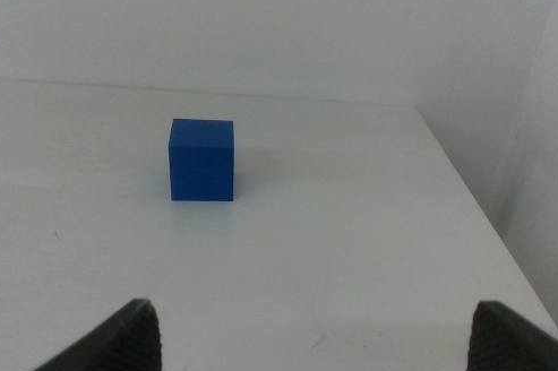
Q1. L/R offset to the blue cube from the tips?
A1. 7.7cm to the left

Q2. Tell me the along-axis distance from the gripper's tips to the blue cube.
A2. 29.6cm

